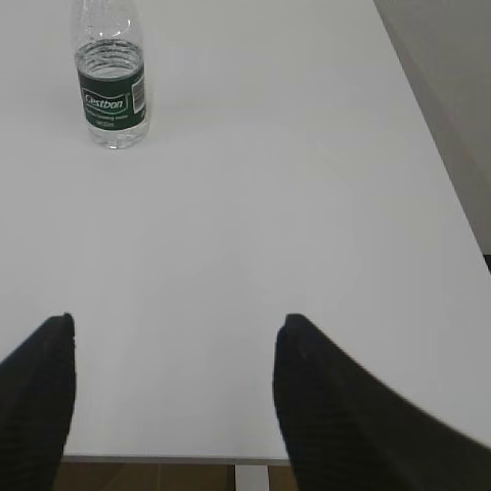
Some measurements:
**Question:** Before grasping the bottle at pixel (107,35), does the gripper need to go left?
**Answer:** Yep

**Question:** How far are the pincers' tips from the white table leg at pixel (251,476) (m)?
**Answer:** 0.244 metres

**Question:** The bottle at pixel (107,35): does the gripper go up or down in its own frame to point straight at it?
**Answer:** Up

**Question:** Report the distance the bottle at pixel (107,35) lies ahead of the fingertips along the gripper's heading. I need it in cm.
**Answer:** 33.3 centimetres

